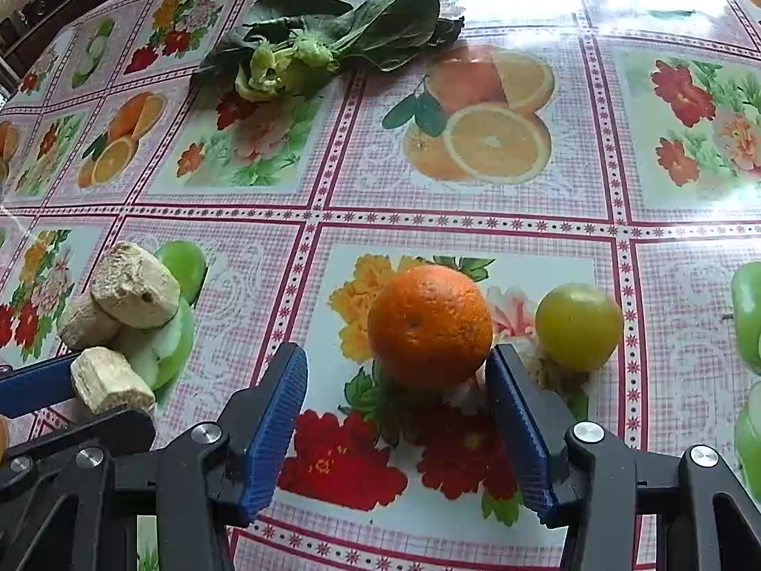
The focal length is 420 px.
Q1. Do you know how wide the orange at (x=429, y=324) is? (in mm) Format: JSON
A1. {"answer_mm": 33}

